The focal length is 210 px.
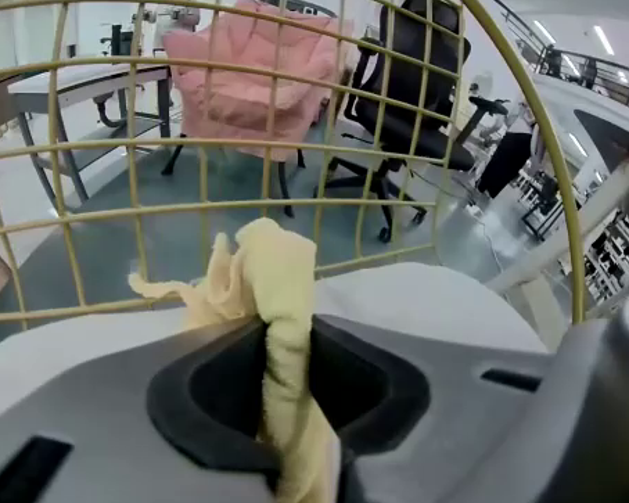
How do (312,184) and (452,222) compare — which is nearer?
(312,184)

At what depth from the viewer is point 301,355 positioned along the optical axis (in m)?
0.100

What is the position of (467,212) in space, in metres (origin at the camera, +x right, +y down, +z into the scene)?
(1.342, -0.287, 1.623)

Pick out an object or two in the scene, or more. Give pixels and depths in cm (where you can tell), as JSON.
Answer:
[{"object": "seat", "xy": [452, 294]}, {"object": "cloth", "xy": [276, 294], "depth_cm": 9.9}, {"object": "pink armchair", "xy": [258, 57], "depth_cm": 71.0}]

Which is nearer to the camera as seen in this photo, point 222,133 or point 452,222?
point 222,133

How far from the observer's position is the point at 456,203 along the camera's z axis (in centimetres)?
167.4

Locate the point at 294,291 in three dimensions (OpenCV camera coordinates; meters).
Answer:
(-0.009, 0.020, 0.101)

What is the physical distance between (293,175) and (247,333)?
1127 mm

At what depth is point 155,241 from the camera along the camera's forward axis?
588mm

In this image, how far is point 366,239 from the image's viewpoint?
951 millimetres

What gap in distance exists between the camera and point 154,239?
59.1 cm

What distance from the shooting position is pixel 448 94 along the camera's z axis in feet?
2.718

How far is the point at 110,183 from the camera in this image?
614 millimetres

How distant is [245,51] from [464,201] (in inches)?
83.93

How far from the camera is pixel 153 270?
0.533 meters

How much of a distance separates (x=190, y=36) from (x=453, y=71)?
1261mm

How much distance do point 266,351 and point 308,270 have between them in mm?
46

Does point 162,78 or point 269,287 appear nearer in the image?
point 269,287
